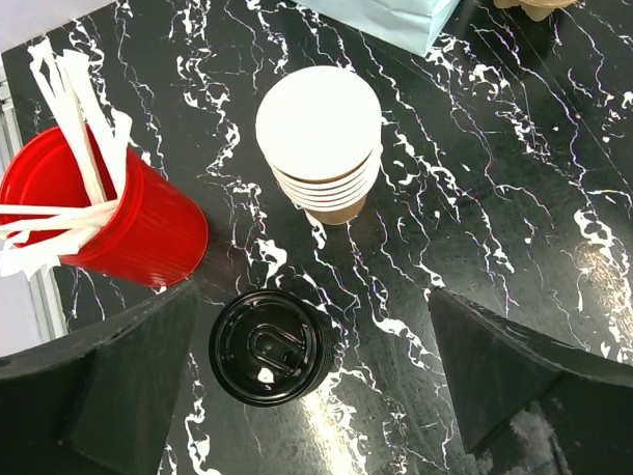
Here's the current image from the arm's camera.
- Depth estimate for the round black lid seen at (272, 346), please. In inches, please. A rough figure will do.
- 13 inches
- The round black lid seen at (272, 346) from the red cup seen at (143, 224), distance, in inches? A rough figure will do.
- 6 inches
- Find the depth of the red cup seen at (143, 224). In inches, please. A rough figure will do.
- 12 inches
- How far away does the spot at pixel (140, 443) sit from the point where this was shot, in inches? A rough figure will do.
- 4 inches
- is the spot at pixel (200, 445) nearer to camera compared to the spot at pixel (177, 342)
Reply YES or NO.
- NO
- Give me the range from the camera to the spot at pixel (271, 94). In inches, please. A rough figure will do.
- 11 inches
